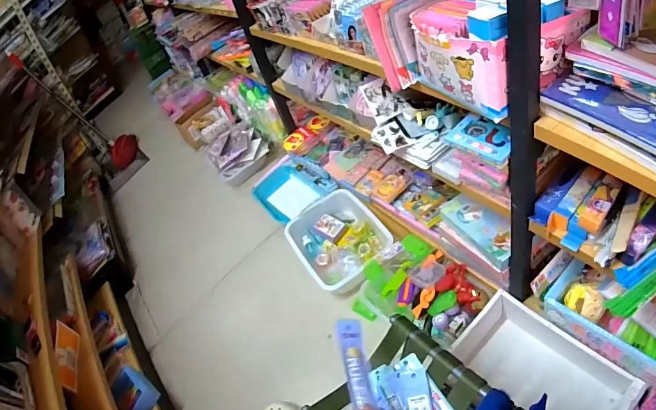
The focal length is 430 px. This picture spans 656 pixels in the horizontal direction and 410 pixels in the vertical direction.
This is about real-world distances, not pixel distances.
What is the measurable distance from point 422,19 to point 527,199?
32.9 centimetres

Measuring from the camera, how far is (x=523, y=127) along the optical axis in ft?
1.711

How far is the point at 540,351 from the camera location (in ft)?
2.772

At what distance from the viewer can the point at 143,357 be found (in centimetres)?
119.5

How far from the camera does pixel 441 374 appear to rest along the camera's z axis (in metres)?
0.601

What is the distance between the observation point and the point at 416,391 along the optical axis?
59.7 cm

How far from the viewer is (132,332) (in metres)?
1.306

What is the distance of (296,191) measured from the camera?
58.50 inches

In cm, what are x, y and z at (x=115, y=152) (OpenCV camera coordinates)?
(-124.6, -32.2, 224.8)

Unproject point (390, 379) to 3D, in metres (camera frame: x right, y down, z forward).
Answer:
(0.089, 0.272, 0.629)

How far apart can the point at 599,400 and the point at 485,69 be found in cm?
74.9

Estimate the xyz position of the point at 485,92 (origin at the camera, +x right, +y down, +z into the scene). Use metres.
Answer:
(0.197, -0.151, 0.520)

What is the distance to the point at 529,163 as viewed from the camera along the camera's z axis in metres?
0.568

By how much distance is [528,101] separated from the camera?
0.490m

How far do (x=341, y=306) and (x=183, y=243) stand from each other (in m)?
0.733
